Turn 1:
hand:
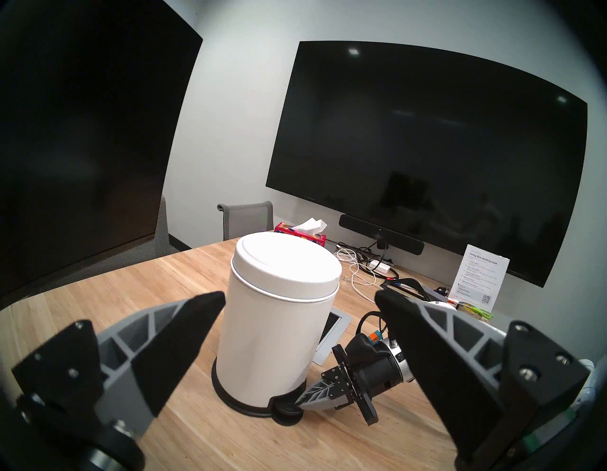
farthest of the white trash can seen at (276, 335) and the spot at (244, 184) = spot at (244, 184)
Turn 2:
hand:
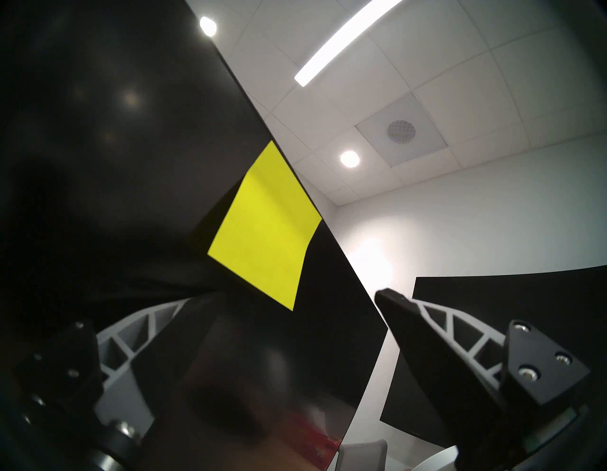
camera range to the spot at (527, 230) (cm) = 122.0
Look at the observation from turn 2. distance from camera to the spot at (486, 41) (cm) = 101.8
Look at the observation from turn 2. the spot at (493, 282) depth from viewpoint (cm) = 115.6
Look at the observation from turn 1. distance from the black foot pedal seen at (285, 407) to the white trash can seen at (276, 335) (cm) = 14.6
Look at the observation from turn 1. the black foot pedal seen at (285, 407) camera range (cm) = 34.0
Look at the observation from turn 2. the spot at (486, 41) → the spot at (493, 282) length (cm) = 143.9
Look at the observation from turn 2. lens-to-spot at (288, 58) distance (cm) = 171.9
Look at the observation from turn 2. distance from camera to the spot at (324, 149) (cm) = 247.5
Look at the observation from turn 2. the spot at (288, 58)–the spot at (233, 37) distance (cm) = 52.5
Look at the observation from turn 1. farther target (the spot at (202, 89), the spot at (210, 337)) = spot at (202, 89)
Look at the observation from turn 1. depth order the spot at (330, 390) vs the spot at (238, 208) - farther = spot at (238, 208)
